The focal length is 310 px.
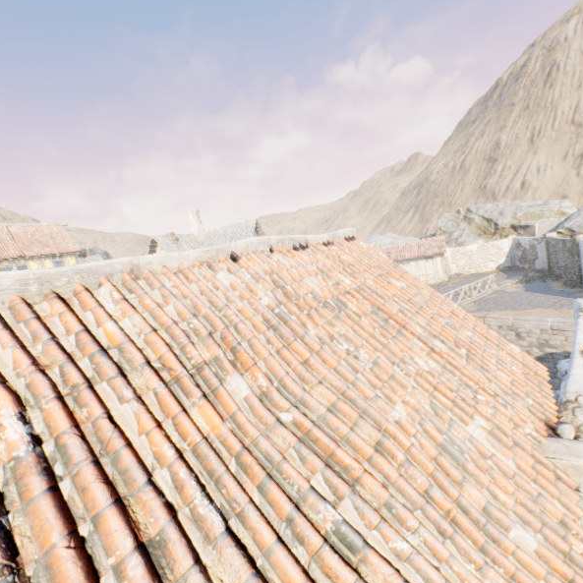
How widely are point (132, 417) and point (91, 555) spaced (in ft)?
2.07

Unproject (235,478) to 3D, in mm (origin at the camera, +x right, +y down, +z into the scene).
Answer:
(-316, 1060, 1798)

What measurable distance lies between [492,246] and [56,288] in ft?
123

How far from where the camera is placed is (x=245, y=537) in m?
1.63

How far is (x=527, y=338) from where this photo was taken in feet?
53.4

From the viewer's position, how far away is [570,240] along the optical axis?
2084cm

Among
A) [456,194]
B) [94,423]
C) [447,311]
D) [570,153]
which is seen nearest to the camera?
[94,423]

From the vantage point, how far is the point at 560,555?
2.38 meters

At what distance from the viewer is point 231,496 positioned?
172 centimetres

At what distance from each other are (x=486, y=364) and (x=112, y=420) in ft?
15.4

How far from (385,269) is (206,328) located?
4188 mm

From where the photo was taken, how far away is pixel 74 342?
6.77 ft

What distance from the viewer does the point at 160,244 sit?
2803 cm

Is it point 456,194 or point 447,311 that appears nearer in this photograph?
point 447,311

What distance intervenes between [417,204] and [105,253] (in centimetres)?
7746

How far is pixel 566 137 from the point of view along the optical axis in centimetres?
5070

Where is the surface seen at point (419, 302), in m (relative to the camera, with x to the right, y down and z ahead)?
(2.13, 0.18, 5.21)

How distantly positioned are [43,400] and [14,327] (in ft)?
2.02

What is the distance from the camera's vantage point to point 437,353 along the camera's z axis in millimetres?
4107

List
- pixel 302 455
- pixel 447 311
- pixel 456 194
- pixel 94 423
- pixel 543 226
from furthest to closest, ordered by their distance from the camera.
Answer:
pixel 456 194 → pixel 543 226 → pixel 447 311 → pixel 302 455 → pixel 94 423

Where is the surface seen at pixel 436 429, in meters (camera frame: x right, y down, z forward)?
(1.36, 1.29, 2.94)

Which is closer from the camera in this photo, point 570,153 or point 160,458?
point 160,458
